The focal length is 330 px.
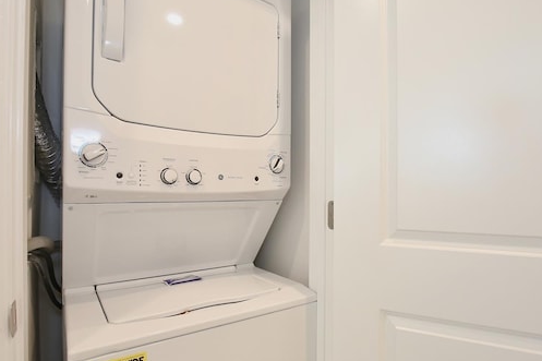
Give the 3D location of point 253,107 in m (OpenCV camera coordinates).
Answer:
(-0.07, -0.30, 1.34)

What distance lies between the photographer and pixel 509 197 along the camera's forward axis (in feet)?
2.92

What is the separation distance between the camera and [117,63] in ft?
3.46

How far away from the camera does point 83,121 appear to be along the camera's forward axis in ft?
3.28

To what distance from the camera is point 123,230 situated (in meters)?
1.18

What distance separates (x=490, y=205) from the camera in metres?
0.92

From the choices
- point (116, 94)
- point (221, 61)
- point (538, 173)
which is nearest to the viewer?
point (538, 173)

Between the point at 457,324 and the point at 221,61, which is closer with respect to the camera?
the point at 457,324

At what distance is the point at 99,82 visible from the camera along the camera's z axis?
1.03 m

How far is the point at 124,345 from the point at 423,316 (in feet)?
2.86

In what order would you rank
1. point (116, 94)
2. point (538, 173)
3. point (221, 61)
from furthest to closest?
point (221, 61) → point (116, 94) → point (538, 173)

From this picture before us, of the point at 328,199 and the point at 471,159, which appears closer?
the point at 471,159

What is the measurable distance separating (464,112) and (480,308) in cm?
57

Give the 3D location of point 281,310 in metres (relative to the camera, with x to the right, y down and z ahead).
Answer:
(0.04, 0.46, 1.16)

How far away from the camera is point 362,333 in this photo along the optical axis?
1104mm

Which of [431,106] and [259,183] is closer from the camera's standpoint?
[431,106]

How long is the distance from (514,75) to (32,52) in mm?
1421

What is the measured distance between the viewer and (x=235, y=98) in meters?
1.29

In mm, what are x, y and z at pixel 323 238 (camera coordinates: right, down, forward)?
(214, 236, 1319)

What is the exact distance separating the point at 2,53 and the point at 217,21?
2.57 feet

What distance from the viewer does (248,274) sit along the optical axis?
1512 mm

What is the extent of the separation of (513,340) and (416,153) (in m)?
0.60

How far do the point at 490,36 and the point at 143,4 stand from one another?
1.08 m
